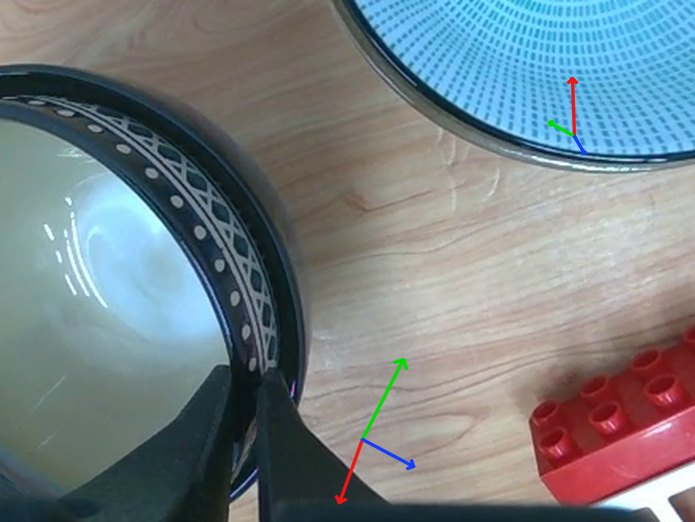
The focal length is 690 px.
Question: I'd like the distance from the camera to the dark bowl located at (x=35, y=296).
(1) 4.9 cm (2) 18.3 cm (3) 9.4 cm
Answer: 2

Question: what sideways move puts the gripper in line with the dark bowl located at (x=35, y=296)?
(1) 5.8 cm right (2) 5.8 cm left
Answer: 2

